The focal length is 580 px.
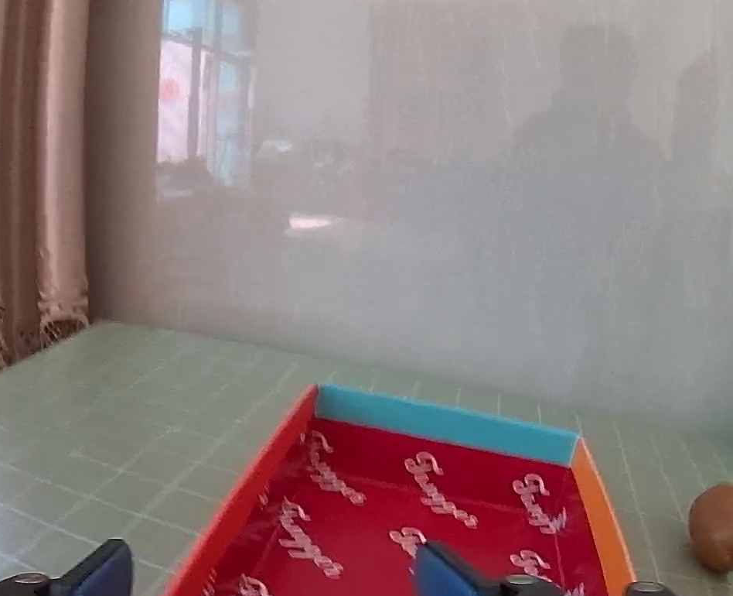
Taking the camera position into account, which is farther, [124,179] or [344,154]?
[124,179]

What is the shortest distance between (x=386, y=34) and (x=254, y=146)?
174mm

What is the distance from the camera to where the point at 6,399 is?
372 mm

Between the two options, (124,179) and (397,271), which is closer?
(397,271)

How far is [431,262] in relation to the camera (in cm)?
54.5

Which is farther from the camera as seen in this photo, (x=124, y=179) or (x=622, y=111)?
(x=124, y=179)

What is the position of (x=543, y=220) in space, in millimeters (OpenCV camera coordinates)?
(163, -75, 514)

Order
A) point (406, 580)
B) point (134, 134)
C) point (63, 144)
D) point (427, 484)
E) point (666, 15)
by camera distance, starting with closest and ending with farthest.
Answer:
point (406, 580)
point (427, 484)
point (666, 15)
point (63, 144)
point (134, 134)

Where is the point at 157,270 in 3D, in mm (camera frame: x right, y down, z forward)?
(-229, -35, 614)

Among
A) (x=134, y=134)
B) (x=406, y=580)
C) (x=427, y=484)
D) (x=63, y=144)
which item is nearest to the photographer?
(x=406, y=580)

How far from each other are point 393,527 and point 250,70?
460 millimetres

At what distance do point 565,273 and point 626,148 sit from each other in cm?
13.4

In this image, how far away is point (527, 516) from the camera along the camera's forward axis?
31.8 cm

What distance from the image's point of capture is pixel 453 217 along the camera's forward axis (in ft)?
1.751

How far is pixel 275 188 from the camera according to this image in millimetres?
567

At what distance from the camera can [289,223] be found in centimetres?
57.0

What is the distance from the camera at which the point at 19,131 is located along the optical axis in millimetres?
528

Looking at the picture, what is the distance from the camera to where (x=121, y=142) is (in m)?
0.597

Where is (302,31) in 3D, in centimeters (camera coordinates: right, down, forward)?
(-5.3, -26.9, 53.3)

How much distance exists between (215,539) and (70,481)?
15.1 cm

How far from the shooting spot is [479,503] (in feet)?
1.066

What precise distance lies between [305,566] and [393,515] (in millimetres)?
68

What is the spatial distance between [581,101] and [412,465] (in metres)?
0.366
